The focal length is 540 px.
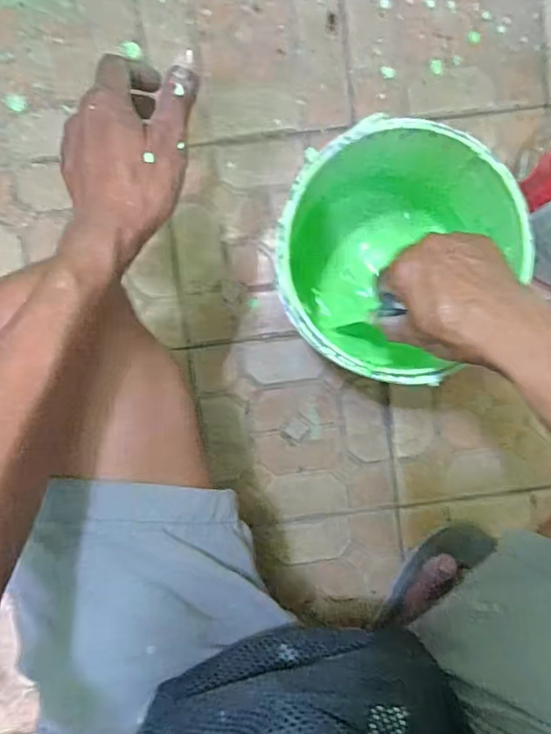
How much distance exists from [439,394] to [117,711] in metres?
0.405

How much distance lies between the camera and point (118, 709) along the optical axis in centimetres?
31.9

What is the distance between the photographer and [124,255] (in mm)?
310

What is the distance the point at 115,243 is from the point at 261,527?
0.372m

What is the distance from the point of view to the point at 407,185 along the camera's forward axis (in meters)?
0.523

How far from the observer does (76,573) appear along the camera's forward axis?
12.71 inches

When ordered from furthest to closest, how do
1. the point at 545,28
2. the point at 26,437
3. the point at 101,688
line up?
the point at 545,28 → the point at 101,688 → the point at 26,437

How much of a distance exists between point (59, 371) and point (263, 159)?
372mm

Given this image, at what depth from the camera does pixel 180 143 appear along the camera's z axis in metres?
0.332

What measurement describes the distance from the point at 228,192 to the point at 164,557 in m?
0.372

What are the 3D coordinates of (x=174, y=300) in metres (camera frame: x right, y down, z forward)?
(-0.100, -0.066, 0.576)

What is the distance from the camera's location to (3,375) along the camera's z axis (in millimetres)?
265

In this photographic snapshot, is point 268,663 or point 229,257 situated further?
point 229,257

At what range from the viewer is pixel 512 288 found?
0.301 m

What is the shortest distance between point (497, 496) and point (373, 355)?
211 millimetres

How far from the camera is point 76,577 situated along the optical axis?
32.3 centimetres

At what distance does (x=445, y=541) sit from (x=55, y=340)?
0.452 meters

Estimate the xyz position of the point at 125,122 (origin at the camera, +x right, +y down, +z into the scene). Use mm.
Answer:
(-83, -137, 325)

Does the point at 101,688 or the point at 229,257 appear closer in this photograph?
the point at 101,688

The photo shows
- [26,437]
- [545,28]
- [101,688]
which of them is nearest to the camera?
[26,437]

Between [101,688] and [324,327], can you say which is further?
[324,327]

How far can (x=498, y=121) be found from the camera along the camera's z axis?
1.826ft

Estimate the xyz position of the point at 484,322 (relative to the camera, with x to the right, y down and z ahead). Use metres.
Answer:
(0.119, -0.024, 0.297)
